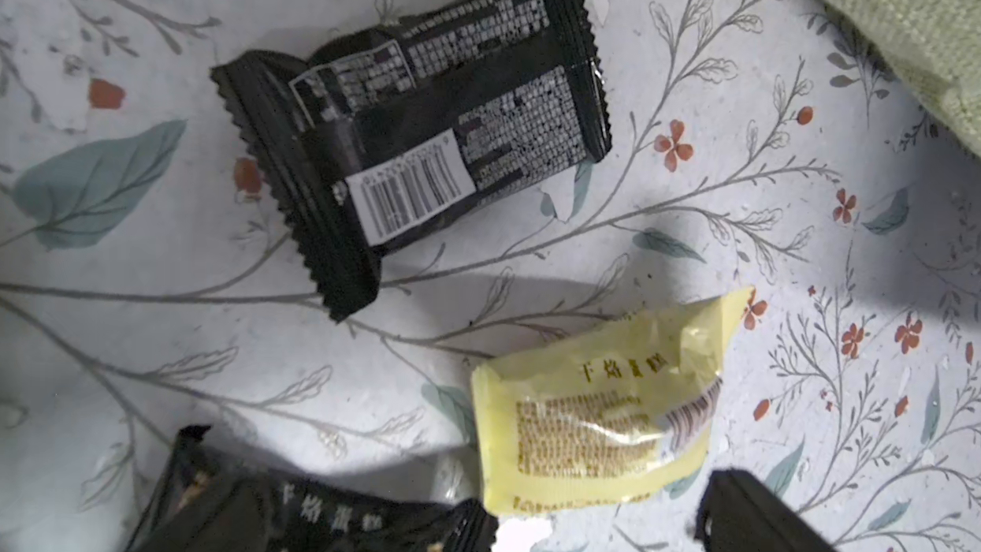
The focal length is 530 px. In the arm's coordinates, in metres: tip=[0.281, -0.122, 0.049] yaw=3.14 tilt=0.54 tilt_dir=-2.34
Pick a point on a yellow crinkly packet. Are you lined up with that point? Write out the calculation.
Yellow crinkly packet: pixel (604, 412)
Going straight down, the gripper lands at: (430, 394)
Offset right in the image ≈ 0.034 m
Offset up in the image ≈ 0.001 m
Image right, in the arm's axes = (cos(yaw), sin(yaw)) = (cos(3.14), sin(3.14)) = (-1.000, 0.002)
Image up, in the arm's axes = (-sin(yaw), cos(yaw)) = (-0.002, -1.000)
Move = offset right × image right + offset up × image up = 0.034 × (-1.000, 0.002) + 0.001 × (-0.002, -1.000) = (-0.034, -0.001) m
Goal = tip + move = (0.281, -0.122) + (-0.034, -0.001) = (0.247, -0.123) m
Length of the move = √((-0.034)² + (-0.001)²) = 0.034 m
Lined up (within 0.02 m)? 0.034 ≥ 0.02, so no
